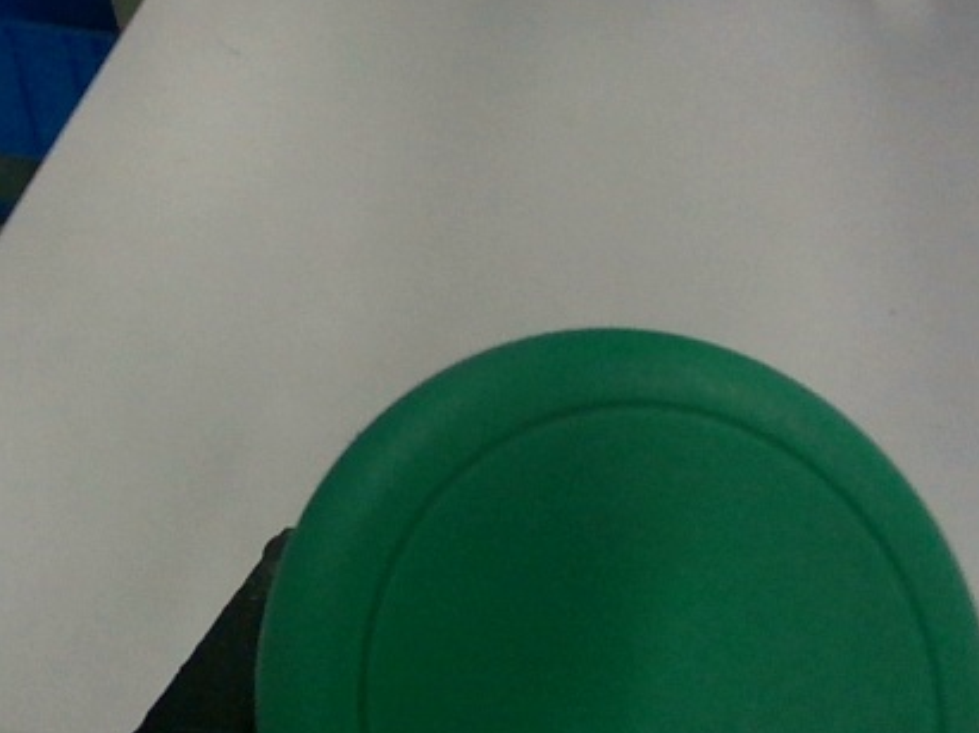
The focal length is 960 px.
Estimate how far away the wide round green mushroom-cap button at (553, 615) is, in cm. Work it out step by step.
Real size ≈ 4.8 cm
Endpoints: (265, 615), (977, 615)
Apparent size = 977 − 265 = 712 px
Distance = focal length × real size ÷ apparent size = 960 × 4.8 ÷ 712 = 6.5 cm
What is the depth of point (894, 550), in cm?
6.3
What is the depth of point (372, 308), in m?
0.33
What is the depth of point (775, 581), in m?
0.06
